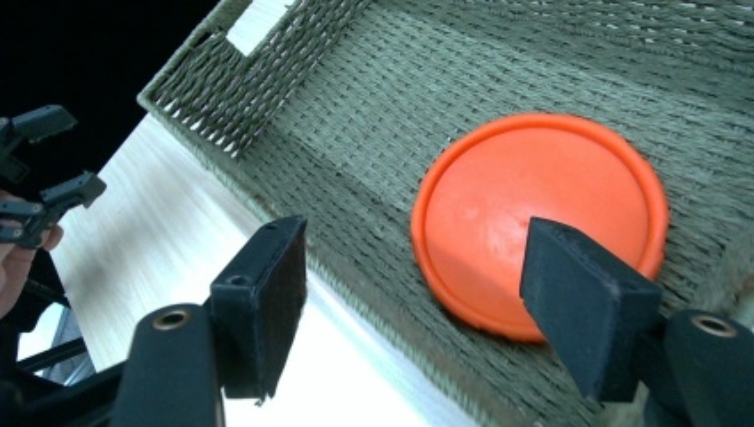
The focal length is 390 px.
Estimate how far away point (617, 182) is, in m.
0.236
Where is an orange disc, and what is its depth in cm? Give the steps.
Location: (548, 166)
Endpoints: (426, 281), (642, 160)
Apparent size = sqrt((642 - 426)^2 + (281 - 160)^2) = 248 px
Physical size ≈ 15.1 cm
Distance = focal length * physical size / apparent size = 390 * 15.1 / 248 = 23.7 cm
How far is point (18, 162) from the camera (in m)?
0.349
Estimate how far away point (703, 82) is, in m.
0.249
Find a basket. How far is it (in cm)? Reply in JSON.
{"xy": [320, 120], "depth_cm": 37.9}
